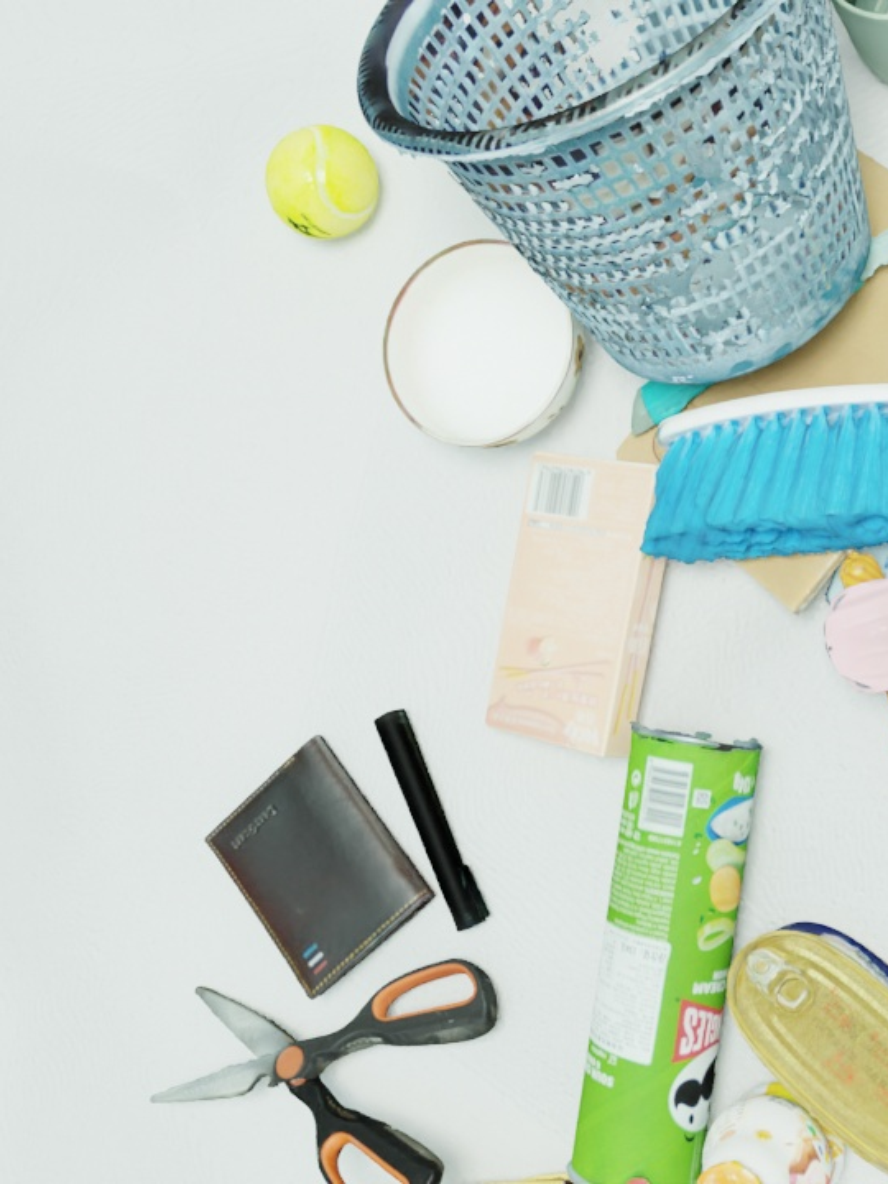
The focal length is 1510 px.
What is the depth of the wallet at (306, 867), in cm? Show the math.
Edge pixels: (258, 786), (376, 949)
Physical span ≈ 11.8 cm
Span in the image = √((376 − 258)² + (949 − 786)²) = 201 px
Depth = focal length × physical span ÷ span in the image = 1510 × 11.8 ÷ 201 = 88.6 cm
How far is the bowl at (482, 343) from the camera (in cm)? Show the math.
Edge pixels: (486, 238), (484, 448)
Physical span ≈ 11.7 cm
Span in the image = √((486 − 484)² + (448 − 238)²) = 210 px
Depth = focal length × physical span ÷ span in the image = 1510 × 11.7 ÷ 210 = 84.1 cm
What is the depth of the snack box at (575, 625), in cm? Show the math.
Edge pixels: (608, 459), (556, 746)
Physical span ≈ 15.8 cm
Span in the image = √((608 − 556)² + (746 − 459)²) = 292 px
Depth = focal length × physical span ÷ span in the image = 1510 × 15.8 ÷ 292 = 81.7 cm
